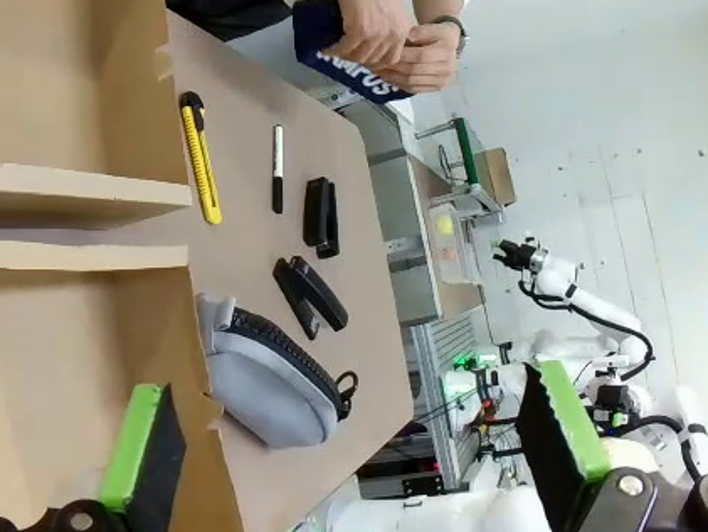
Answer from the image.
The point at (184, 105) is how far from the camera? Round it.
0.6 m
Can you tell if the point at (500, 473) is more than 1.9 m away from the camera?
yes
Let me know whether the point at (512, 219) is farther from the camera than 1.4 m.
yes
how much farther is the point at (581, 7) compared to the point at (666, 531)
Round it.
2.8 m
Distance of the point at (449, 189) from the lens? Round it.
2.4 m
